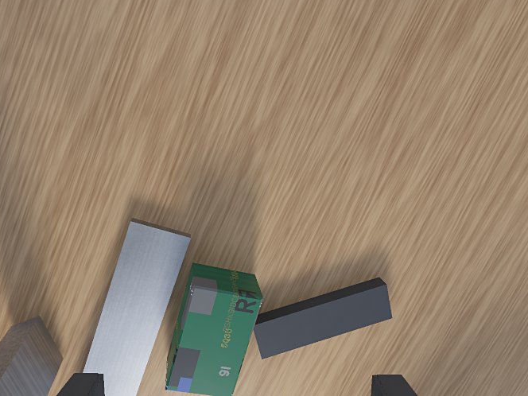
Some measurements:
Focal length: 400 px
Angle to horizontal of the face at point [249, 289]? ~90 degrees.
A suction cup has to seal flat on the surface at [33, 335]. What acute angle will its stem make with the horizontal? ~0 degrees.
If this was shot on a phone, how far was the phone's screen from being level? ~20 degrees.
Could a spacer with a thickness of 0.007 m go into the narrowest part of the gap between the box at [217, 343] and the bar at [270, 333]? No.
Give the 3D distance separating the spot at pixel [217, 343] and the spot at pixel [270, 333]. ~0.032 m.
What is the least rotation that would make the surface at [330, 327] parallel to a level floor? ~0 degrees.
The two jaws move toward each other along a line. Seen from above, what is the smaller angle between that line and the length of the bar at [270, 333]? ~15 degrees.
